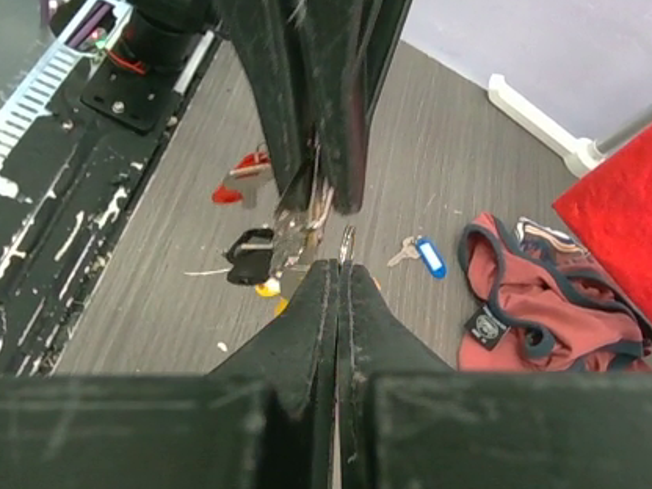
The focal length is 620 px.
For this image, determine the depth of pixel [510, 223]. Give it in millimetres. 771 millimetres
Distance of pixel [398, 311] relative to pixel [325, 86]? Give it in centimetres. 50.5 centimetres
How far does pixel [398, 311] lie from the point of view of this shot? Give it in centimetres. 63.4 centimetres
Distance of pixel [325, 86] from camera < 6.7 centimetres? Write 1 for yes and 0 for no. 0
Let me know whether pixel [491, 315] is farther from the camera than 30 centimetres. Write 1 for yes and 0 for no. 1
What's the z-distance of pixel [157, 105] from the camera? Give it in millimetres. 600 millimetres
